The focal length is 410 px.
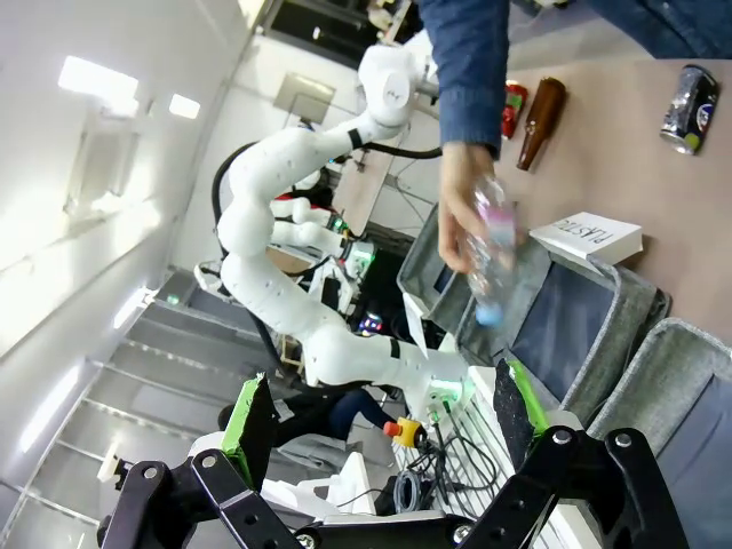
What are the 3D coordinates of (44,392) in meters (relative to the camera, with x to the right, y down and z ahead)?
(-2.260, 0.776, 2.247)

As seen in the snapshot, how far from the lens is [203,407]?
3.533 metres

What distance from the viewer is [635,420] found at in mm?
349

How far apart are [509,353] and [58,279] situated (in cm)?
273.0

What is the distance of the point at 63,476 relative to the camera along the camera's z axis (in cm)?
203.9

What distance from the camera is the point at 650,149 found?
46.8cm

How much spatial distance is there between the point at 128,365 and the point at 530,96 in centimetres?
383.2

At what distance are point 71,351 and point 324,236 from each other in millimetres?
2332

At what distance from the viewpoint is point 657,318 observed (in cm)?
39.0

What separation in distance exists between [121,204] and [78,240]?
29.14 inches

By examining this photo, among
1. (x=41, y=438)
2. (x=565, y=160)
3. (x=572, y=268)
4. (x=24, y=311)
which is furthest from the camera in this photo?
(x=41, y=438)

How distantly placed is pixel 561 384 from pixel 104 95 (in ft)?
9.377

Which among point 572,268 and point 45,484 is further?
point 45,484

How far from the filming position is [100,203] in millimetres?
2618

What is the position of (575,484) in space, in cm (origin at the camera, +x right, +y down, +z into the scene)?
(5.2, 5.0, 8.7)

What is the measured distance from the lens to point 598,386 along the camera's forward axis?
39.6 centimetres

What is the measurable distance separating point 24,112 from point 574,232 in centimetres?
224.1

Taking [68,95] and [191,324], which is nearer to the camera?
[68,95]

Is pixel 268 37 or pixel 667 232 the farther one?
pixel 268 37

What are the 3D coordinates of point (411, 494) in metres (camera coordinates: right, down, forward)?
(0.118, 0.545, 0.978)

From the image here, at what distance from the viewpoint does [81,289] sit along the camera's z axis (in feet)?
8.789

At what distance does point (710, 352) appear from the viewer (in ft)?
0.998

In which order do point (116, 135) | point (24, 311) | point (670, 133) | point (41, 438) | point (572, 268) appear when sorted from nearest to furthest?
point (670, 133), point (572, 268), point (24, 311), point (41, 438), point (116, 135)
